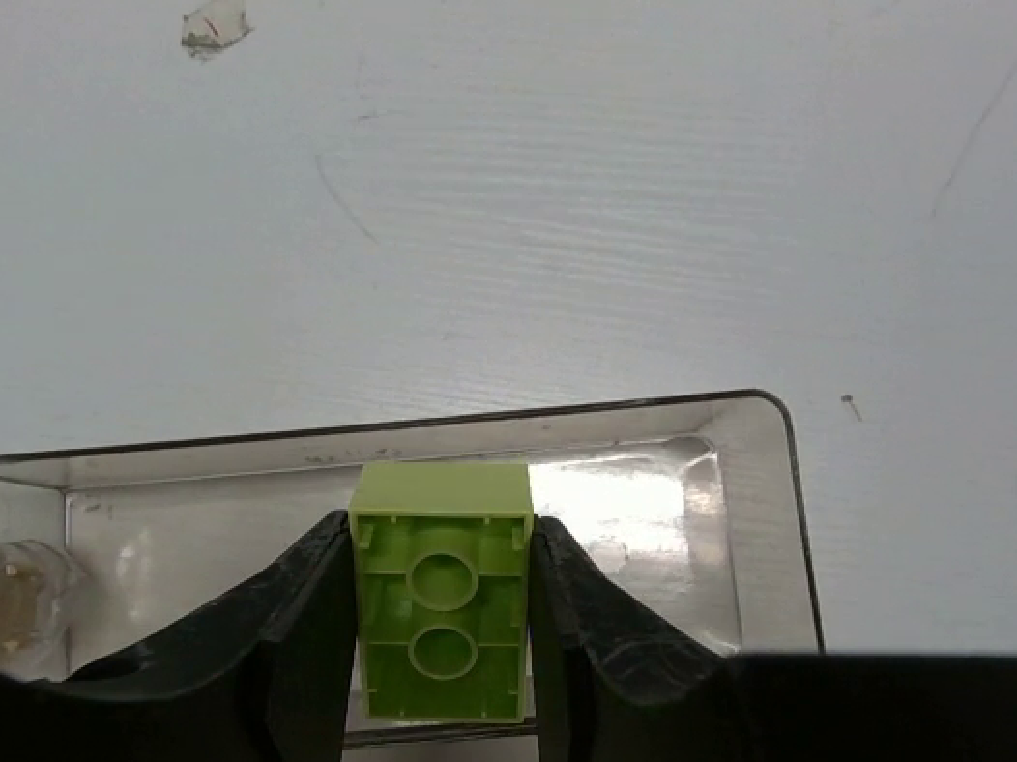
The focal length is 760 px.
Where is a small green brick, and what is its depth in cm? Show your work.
Pixel: (437, 528)
Edge pixels: (441, 463), (441, 720)
Span in pixels = 720 − 463 = 257 px
Real span ≈ 4.9 cm
Distance from the camera = focal length × real span / span in pixels = 760 × 4.9 / 257 = 14.5 cm
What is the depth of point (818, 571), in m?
0.247
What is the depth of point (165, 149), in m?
0.275
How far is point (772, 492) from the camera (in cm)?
21.1
